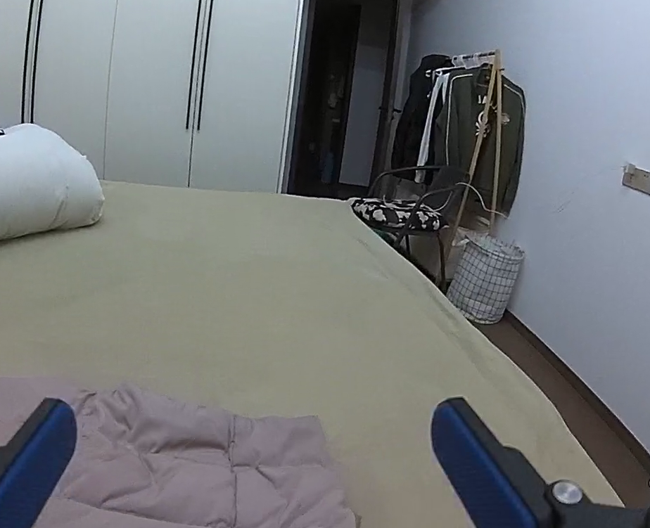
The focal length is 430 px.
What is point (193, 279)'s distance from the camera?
0.82 meters

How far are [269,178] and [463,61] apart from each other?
1.33 m

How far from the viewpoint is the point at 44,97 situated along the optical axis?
1.75 metres

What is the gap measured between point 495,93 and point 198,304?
6.656 ft

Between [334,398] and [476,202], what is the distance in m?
2.02

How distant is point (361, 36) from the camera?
138.15 inches

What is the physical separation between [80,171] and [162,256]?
0.34 metres

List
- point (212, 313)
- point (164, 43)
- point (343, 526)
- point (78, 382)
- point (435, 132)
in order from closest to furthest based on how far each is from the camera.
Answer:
point (343, 526)
point (78, 382)
point (212, 313)
point (164, 43)
point (435, 132)

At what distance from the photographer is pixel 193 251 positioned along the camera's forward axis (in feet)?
3.16

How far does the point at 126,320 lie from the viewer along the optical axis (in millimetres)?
617

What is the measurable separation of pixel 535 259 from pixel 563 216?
0.27 meters

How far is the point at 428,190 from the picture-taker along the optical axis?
92.01 inches

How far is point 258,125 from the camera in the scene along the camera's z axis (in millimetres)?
2155

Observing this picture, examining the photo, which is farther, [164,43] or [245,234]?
[164,43]

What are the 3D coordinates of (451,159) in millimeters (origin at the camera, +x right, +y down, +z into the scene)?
(698, -560, 2241)

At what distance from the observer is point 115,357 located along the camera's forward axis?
1.682 ft

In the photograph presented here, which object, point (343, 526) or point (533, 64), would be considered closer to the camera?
point (343, 526)

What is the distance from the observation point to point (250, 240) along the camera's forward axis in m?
1.08

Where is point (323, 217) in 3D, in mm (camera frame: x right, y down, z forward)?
(-4, -151, 1409)

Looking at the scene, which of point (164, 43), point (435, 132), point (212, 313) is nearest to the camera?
point (212, 313)

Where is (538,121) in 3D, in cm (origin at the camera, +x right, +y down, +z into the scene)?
(113.0, -72.6, 196.5)

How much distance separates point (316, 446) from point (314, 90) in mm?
3717

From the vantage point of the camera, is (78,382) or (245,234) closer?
(78,382)
